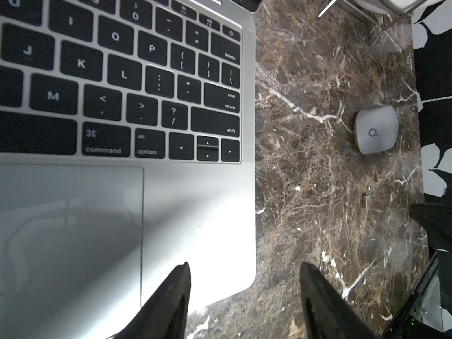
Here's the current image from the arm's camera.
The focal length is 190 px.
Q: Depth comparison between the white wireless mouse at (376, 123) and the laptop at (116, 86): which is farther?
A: The white wireless mouse
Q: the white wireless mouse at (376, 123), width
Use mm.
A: Approx. 66 millimetres
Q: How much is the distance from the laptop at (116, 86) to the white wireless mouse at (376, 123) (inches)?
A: Approx. 12.0 inches
